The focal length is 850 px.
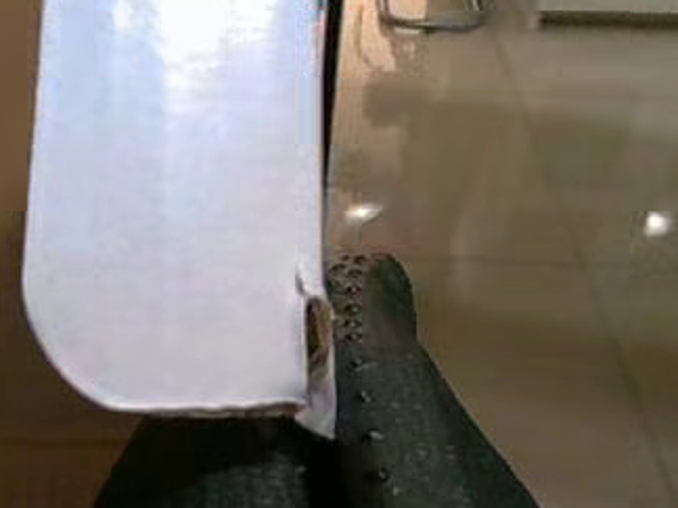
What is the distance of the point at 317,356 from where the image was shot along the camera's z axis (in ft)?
0.214

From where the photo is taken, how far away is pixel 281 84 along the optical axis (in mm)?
66

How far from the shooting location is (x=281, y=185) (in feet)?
0.210

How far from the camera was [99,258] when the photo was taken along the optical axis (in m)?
0.059

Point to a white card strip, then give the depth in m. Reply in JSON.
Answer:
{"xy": [176, 80], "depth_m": 0.063}

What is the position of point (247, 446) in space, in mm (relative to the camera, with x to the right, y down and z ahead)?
(-7, 15, 64)

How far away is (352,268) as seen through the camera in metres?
0.091

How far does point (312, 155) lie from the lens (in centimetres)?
6.8

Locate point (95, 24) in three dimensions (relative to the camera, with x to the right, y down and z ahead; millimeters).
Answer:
(-19, -18, 64)

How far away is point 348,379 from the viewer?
7.1 cm

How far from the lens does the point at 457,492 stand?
0.063 m
